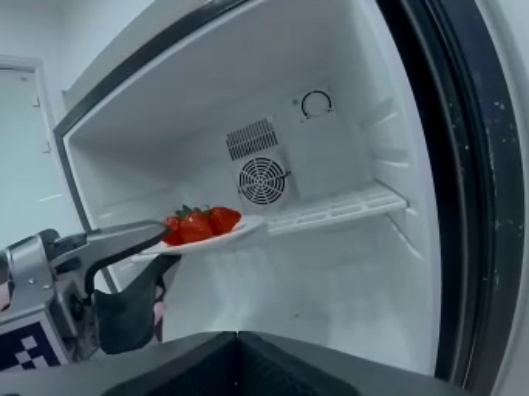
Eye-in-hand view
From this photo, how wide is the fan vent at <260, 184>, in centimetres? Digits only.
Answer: 8.2
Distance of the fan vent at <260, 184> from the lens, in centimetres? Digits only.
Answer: 39.2
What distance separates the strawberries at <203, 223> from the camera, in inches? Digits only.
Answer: 9.0
